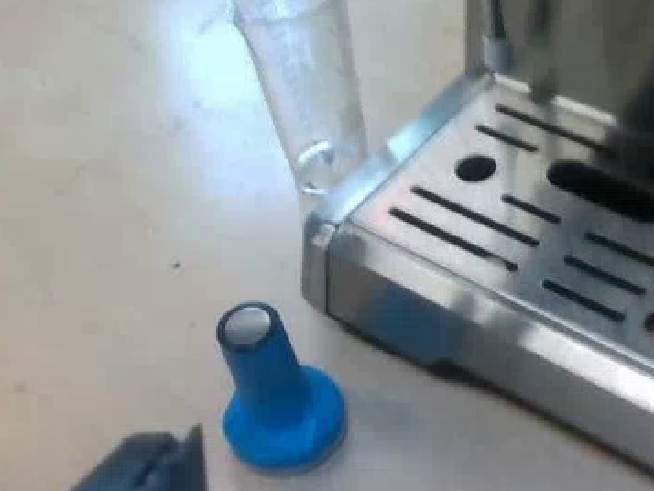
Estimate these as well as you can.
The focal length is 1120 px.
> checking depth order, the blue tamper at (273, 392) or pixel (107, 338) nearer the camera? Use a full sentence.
Of the blue tamper at (273, 392) and pixel (107, 338), the camera is closer to the blue tamper at (273, 392).
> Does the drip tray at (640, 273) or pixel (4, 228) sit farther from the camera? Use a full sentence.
In this photo, of the drip tray at (640, 273) and pixel (4, 228), the more distant one is pixel (4, 228).
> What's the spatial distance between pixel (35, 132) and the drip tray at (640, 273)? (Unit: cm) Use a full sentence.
The 3D distance between pixel (35, 132) and the drip tray at (640, 273) comes to 38.0 cm.
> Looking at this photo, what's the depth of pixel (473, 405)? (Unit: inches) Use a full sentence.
The depth of pixel (473, 405) is 18.7 in.
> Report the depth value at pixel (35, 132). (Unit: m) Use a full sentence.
The camera sees pixel (35, 132) at a depth of 0.667 m.
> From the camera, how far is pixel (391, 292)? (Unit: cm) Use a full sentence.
The range from the camera to pixel (391, 292) is 46.6 cm.
